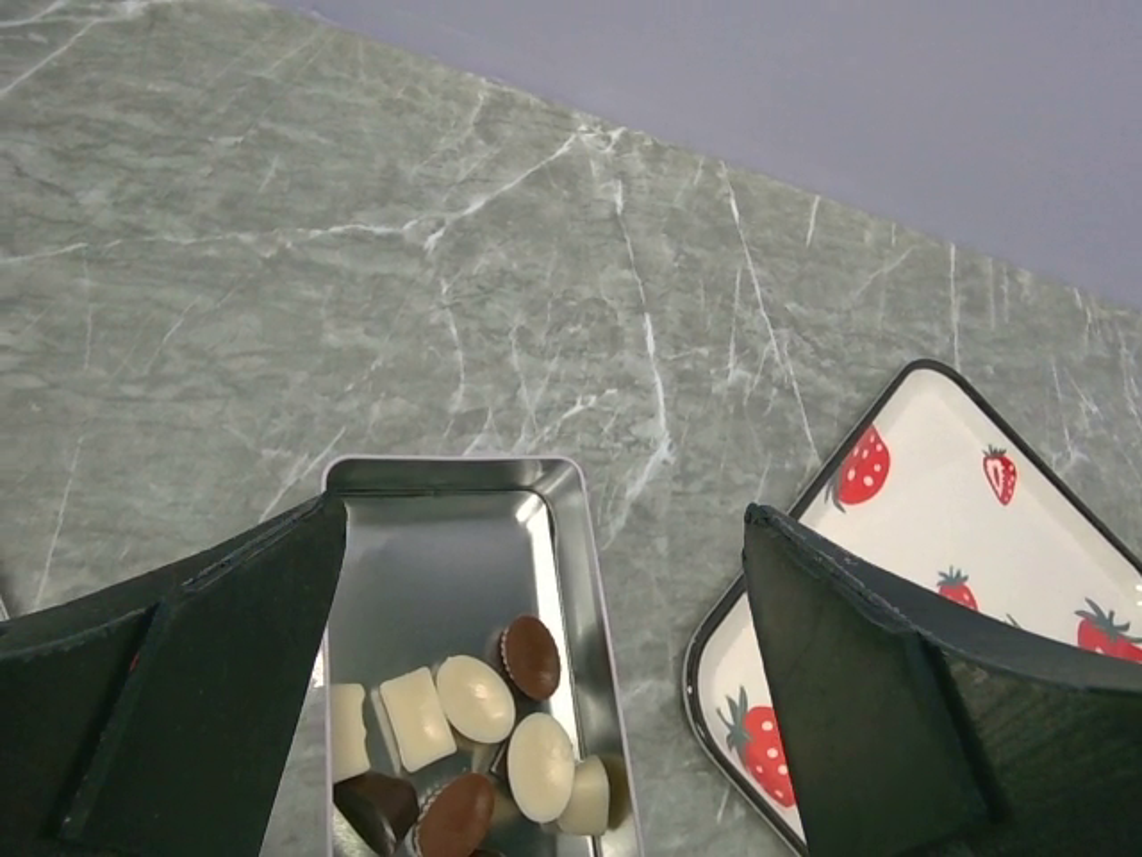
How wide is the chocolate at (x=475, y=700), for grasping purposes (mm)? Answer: 28 mm
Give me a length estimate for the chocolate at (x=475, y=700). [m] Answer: 0.040 m
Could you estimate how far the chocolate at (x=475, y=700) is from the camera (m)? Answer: 0.293 m
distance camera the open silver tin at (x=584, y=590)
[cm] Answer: 32.2 cm
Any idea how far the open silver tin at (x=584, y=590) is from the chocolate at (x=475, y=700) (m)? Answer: 0.068 m
